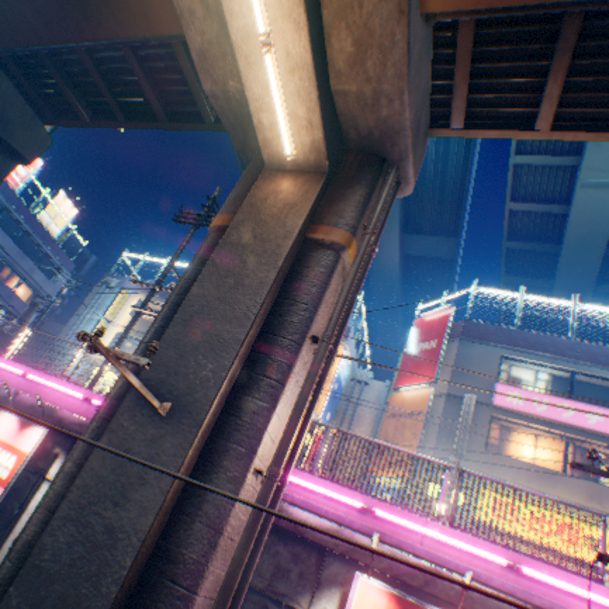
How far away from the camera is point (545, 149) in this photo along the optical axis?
2772 centimetres

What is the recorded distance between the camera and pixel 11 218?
1368 inches

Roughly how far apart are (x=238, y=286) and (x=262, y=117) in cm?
362

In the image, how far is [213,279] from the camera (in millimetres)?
8423

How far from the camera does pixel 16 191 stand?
112 ft

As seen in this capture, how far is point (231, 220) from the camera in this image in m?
9.84

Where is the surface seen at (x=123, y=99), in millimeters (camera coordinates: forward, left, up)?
(14184, 6002, 6736)

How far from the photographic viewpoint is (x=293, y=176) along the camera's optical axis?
9.85m

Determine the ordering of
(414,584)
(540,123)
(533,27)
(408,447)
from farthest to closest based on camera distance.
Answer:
(408,447)
(540,123)
(533,27)
(414,584)

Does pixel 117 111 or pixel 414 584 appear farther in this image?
pixel 117 111

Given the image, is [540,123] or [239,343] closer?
[239,343]

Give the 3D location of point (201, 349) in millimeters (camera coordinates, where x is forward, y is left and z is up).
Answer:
(7490, 1782, -770)

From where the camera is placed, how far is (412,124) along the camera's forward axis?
961 cm

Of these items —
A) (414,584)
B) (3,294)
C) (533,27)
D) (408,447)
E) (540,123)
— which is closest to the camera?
(414,584)

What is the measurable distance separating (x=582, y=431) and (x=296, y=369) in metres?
16.2

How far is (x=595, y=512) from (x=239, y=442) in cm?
643

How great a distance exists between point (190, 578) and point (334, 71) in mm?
8750

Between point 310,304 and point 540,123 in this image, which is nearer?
point 310,304

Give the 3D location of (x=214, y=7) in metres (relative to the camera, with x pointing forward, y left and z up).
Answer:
(8.31, 1.72, 5.53)

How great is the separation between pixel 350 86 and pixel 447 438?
606 inches

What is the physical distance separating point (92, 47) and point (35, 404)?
372 inches

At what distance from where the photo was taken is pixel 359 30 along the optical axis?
7902 mm

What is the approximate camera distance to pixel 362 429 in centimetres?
2671
